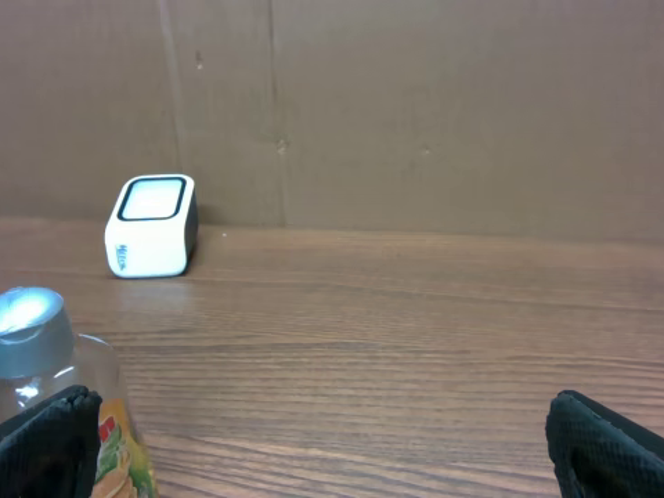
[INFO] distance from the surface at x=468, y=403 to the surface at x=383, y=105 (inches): 14.8
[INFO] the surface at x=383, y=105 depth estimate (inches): 22.3
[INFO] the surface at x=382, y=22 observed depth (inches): 20.7
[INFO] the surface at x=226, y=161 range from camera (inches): 24.8
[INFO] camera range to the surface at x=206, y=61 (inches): 22.6
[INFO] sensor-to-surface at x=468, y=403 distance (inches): 13.4
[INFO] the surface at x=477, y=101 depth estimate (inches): 21.6
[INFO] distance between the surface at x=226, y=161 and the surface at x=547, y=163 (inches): 16.8
